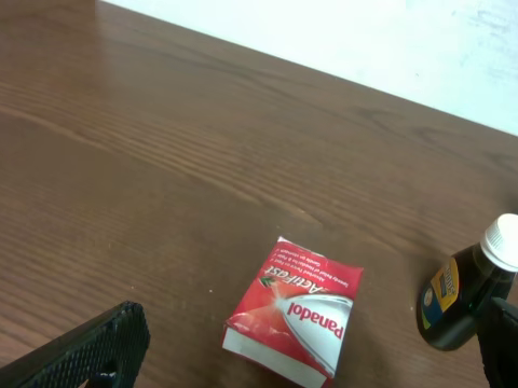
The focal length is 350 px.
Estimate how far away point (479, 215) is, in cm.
39.7
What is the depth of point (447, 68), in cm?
54.6
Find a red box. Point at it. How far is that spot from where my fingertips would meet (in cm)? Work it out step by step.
Where the fingertips would meet: at (301, 318), depth ≈ 9.5 cm
Red box: at (286, 323), depth ≈ 21.7 cm
Ahead = object depth − fingertip depth = 21.7 − 9.5 = 12.2 cm
Right of the fingertips ≈ -1.1 cm
Down from the fingertips ≈ 4.7 cm
Straight-line distance = √(ahead² + right² + down²) = √(12.2² + (-1.1)² + 4.7²) = 13.1 cm
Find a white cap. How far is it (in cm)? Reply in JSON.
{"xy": [514, 243], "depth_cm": 20.3}
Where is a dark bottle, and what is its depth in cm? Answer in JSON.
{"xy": [473, 279], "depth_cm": 22.3}
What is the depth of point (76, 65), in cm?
45.0
